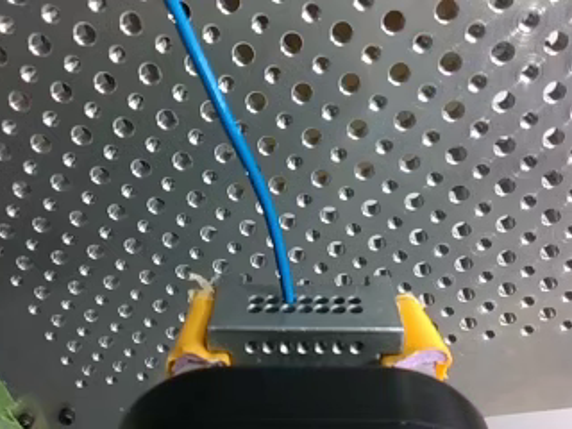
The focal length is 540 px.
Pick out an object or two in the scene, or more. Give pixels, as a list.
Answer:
- connector (306,315)

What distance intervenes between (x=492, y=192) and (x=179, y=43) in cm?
14.9

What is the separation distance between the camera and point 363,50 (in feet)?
0.704

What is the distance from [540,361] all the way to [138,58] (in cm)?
25.8

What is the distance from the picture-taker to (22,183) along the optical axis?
0.258 m

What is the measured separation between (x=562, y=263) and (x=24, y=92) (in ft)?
0.848

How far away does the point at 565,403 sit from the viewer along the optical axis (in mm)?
310

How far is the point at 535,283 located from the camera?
267 mm

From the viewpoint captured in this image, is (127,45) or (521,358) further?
(521,358)

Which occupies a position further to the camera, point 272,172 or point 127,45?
point 272,172

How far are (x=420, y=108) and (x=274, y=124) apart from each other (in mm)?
62

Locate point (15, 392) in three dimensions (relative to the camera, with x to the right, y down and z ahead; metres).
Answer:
(-0.168, 0.110, 0.336)

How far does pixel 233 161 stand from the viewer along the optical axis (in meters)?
0.244

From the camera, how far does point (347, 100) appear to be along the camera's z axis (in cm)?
22.5

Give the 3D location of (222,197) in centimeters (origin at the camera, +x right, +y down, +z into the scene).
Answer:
(-3.0, -0.8, 25.3)

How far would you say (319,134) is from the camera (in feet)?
0.783

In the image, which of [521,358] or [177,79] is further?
[521,358]

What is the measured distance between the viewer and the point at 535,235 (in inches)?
9.97
